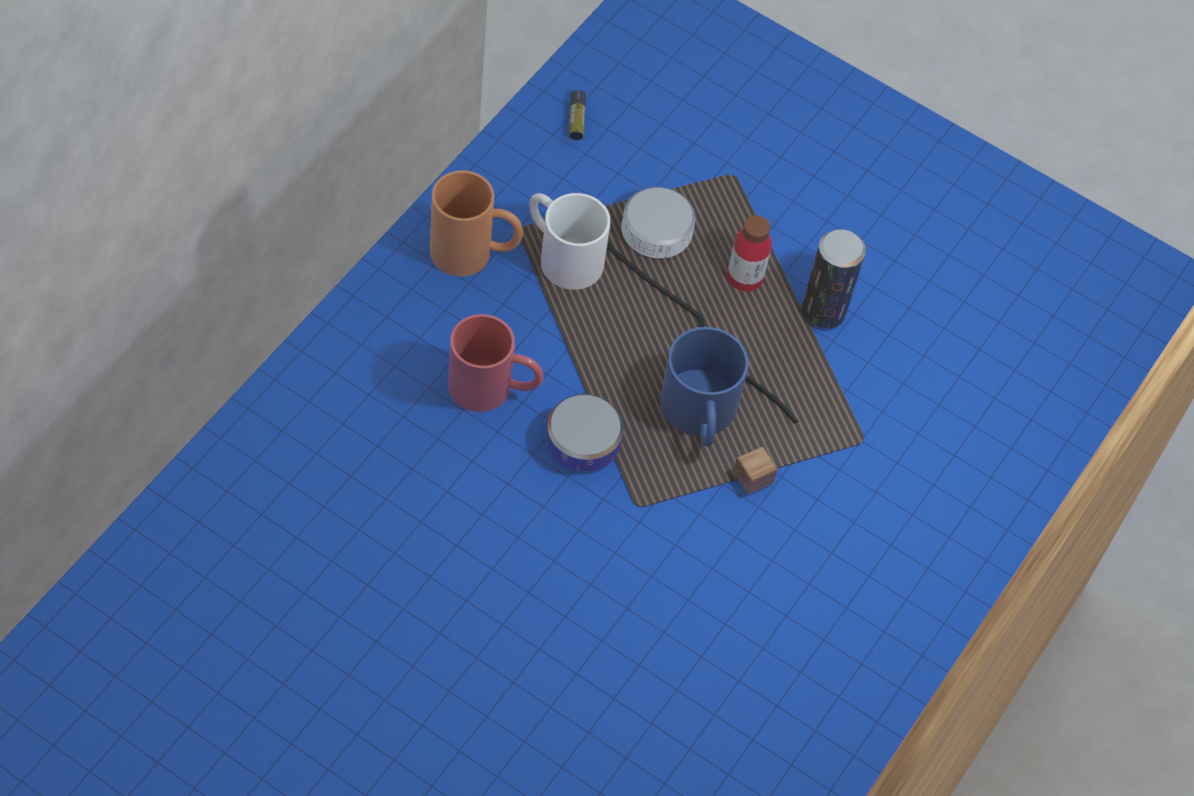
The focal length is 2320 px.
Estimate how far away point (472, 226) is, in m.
2.620
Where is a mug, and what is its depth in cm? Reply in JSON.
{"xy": [572, 239], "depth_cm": 273.4}
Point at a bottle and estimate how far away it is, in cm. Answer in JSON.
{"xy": [750, 254], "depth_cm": 265.9}
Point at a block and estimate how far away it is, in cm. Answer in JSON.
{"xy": [755, 470], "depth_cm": 255.4}
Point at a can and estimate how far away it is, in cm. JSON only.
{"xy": [584, 432], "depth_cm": 255.9}
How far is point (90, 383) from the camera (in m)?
2.864
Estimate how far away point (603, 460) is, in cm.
256.0
